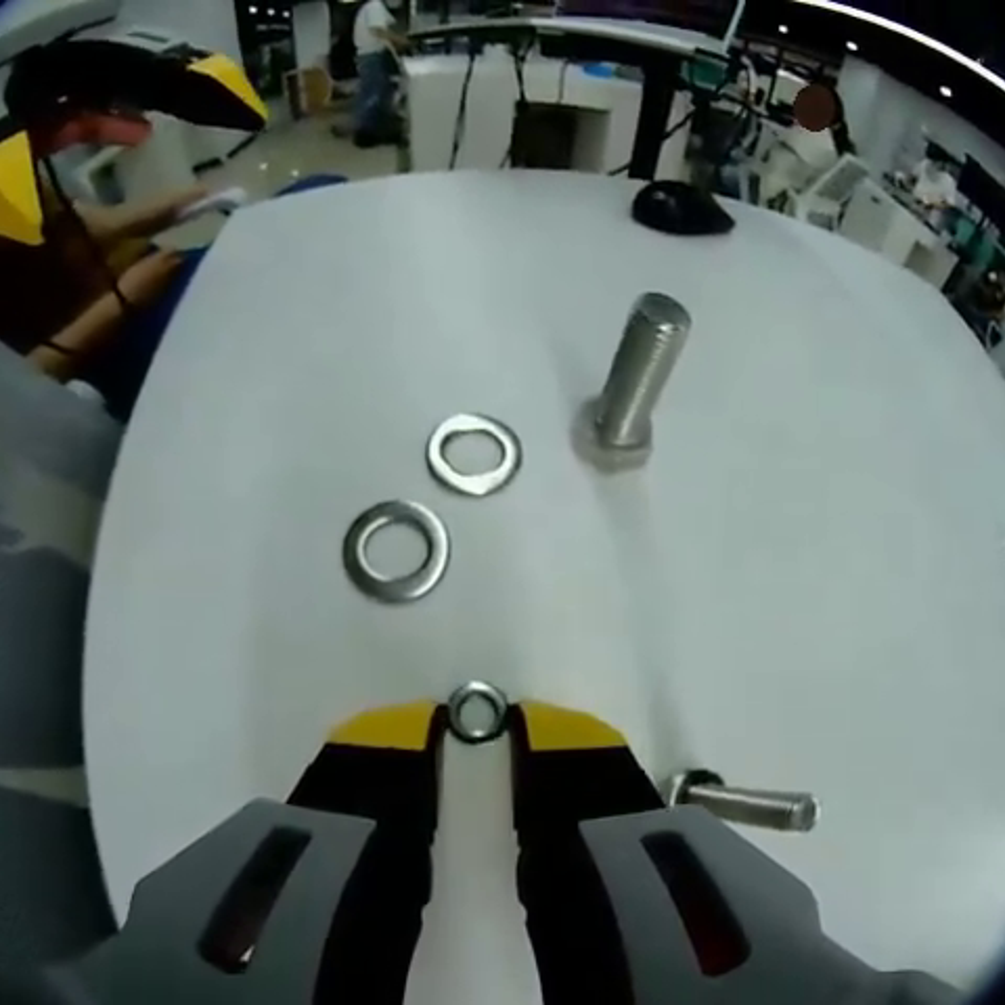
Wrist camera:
Going by the image alone, is the small washer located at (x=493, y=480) on the right or the left of the black mouse?
Left

So to get the black mouse to the small washer, are we moving it closer to the camera or farther from the camera?
Closer

In the camera image, is the small washer up or down from the black mouse?
Down

Suppose the fingers open to 5 cm. Is the small washer narrow enough to slip between them?
Yes

